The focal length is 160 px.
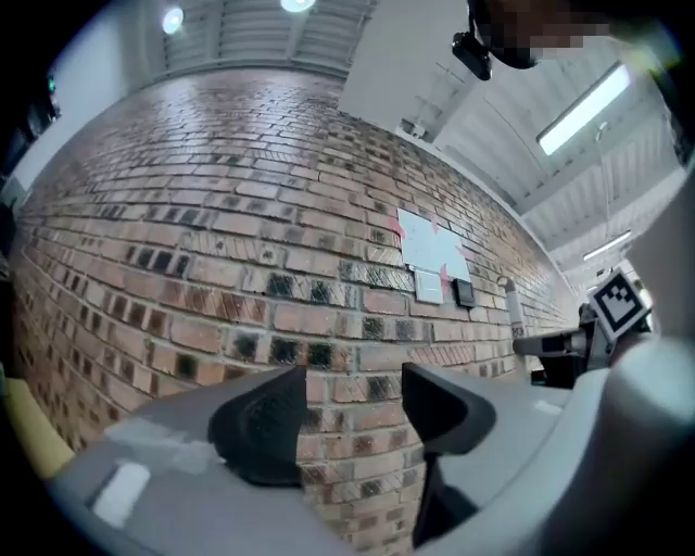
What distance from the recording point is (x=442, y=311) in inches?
16.25

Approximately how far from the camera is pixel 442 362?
1.168 ft

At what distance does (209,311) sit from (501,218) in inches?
65.59

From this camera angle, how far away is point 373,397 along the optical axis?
280 mm

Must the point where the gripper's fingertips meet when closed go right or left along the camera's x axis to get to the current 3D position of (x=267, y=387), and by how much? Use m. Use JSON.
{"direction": "left", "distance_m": 0.043}

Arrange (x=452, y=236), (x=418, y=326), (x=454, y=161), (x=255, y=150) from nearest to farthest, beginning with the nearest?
1. (x=418, y=326)
2. (x=255, y=150)
3. (x=452, y=236)
4. (x=454, y=161)

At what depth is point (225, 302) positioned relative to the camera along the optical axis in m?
0.26

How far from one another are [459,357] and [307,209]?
0.57m

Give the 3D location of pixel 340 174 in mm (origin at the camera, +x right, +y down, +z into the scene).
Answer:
(-42, -357, 487)

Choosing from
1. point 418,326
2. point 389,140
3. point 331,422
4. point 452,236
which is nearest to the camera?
point 331,422

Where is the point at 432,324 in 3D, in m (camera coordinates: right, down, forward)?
(0.203, 0.109, 0.387)

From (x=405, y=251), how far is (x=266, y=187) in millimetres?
423

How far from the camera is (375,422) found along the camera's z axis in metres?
0.26

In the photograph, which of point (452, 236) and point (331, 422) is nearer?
point (331, 422)

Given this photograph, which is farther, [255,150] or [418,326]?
[255,150]

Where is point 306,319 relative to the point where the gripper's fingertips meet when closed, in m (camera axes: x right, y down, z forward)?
(-0.095, 0.019, 0.188)

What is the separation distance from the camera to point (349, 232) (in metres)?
0.41

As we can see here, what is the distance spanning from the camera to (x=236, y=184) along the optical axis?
1.153 feet

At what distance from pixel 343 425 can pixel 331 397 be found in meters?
0.06

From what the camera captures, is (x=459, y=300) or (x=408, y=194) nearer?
(x=459, y=300)

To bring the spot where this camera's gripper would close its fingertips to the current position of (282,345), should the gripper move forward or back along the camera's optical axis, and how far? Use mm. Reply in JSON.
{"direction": "forward", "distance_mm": 158}

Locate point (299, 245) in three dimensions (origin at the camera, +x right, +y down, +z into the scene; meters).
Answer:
(-0.119, -0.079, 0.349)

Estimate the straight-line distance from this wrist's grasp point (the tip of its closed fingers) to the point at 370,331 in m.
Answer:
0.23

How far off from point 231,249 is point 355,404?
1.306 feet

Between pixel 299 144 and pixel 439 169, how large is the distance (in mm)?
818

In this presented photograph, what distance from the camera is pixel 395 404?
28.7cm

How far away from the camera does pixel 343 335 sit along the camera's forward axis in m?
0.31
